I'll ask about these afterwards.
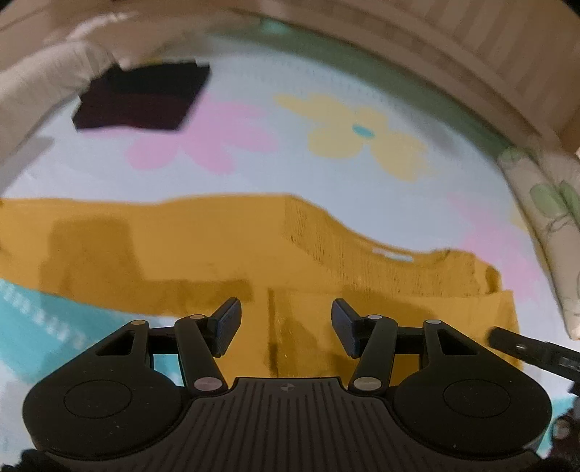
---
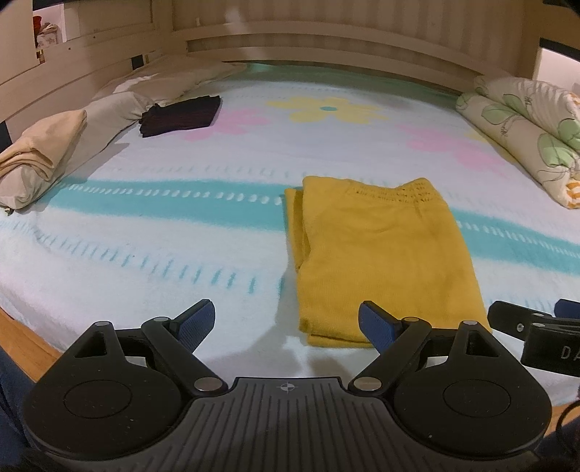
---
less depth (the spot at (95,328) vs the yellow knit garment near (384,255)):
The spot at (95,328)
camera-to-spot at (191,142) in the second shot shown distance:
504 mm
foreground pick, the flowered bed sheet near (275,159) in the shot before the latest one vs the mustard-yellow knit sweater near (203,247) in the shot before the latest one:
The mustard-yellow knit sweater
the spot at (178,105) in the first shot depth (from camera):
339 mm
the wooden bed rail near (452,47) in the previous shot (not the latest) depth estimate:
627 mm
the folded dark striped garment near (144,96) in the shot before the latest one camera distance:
328 mm
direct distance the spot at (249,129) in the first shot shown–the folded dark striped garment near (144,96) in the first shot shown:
181 mm
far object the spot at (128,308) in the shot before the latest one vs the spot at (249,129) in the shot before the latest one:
The spot at (249,129) in the shot before the latest one
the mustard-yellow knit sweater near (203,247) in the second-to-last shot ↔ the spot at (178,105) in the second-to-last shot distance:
243 mm
